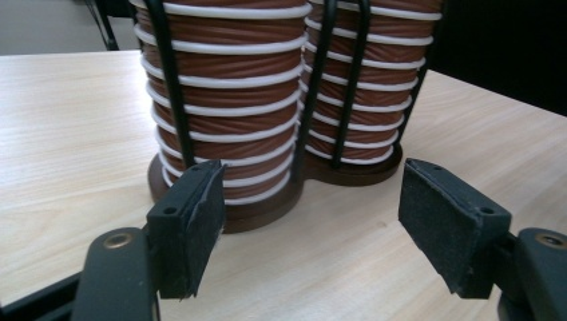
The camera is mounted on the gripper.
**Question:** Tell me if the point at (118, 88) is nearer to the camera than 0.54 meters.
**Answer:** Yes

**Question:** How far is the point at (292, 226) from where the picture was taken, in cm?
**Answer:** Somewhere near 18.1 centimeters.

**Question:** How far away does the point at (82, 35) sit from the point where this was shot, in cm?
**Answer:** Looks like 128.6 centimeters.

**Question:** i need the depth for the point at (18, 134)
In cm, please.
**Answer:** Approximately 23.4 centimeters.

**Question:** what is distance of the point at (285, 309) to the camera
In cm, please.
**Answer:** Around 13.7 centimeters.

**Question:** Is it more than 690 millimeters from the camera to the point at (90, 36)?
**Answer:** Yes

